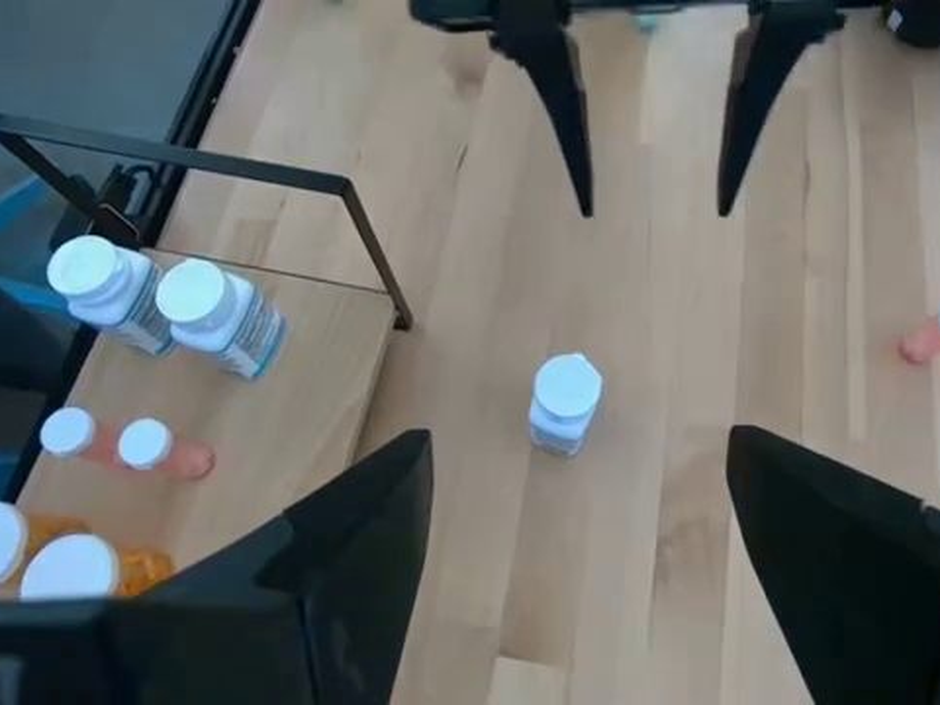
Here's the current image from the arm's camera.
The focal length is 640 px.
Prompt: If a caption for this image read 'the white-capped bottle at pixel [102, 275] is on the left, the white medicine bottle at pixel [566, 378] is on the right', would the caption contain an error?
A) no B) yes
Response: A

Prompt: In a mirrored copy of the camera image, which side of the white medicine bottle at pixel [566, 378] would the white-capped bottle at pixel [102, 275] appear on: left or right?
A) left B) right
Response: B

